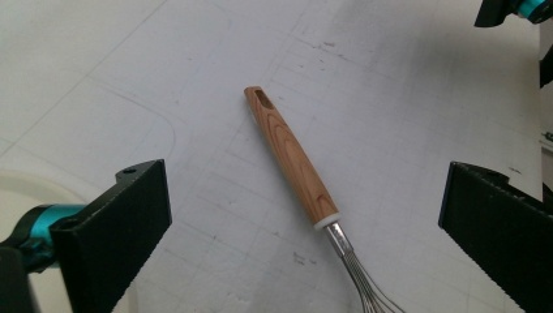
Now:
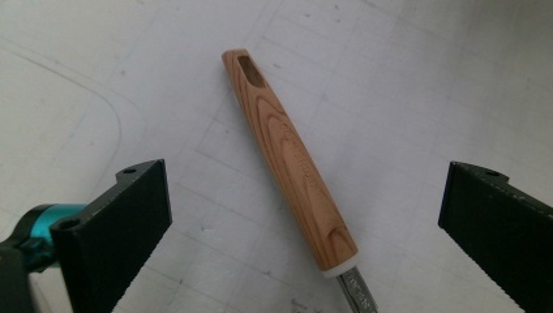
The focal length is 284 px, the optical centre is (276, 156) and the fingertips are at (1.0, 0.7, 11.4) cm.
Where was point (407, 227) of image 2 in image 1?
[377, 205]
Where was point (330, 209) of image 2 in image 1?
[318, 183]
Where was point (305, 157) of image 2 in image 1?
[301, 151]
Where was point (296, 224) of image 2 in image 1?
[296, 200]
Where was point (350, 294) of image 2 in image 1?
[333, 239]
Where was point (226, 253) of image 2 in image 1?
[246, 219]
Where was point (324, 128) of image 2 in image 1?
[314, 137]
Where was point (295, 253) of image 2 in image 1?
[296, 221]
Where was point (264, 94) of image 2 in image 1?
[272, 112]
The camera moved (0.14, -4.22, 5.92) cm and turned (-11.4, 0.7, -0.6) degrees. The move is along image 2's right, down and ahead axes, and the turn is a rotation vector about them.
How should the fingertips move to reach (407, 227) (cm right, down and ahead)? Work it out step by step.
Match in image 1: (377, 205)
Lens distortion: small
With the camera's turn undone = (377, 205) rotated by (11.4, -0.7, 0.6) degrees = (371, 149)
Parallax in y = 149 − 227 = -78 px
Pixels from centre = 149 − 156 = -7 px
Depth = (focal length × move down − pixels from centre × move ahead) / parallax = (284 × (-4.22) − (-7) × 5.92) / (-78) = (-1198.48 − (-41.44)) / (-78) = -1157.04 / (-78) = 14.8 cm
Right of the camera = (x − centre x) × depth / focal length = (407 − 276) × 14.8 / 284 = 6.8 cm
Down from the camera = (y − centre y) × depth / focal length = (227 − 156) × 14.8 / 284 = 3.7 cm
From the fingertips = (right, down, depth) − fingertips = (6.8, 3.7, 14.8) − (1.0, 0.7, 11.4) = (5.8, 3.0, 3.4) cm
Is that point where the fingertips would close? no
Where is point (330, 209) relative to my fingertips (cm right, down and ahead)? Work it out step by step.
Match in image 1: (318, 183)
Lens distortion: small
With the camera's turn undone = (318, 183) rotated by (11.4, -0.7, 0.6) degrees = (314, 127)
Parallax in y = 127 − 209 = -82 px
Pixels from centre = 127 − 156 = -29 px
Depth = (focal length × move down − pixels from centre × move ahead) / parallax = (284 × (-4.22) − (-29) × 5.92) / (-82) = (-1198.48 − (-171.68)) / (-82) = -1026.8 / (-82) = 12.5 cm
Right of the camera = (x − centre x) × depth / focal length = (330 − 276) × 12.5 / 284 = 2.4 cm
Down from the camera = (y − centre y) × depth / focal length = (209 − 156) × 12.5 / 284 = 2.3 cm
From the fingertips = (right, down, depth) − fingertips = (2.4, 2.3, 12.5) − (1.0, 0.7, 11.4) = (1.4, 1.6, 1.1) cm
Is that point where the fingertips would close? no
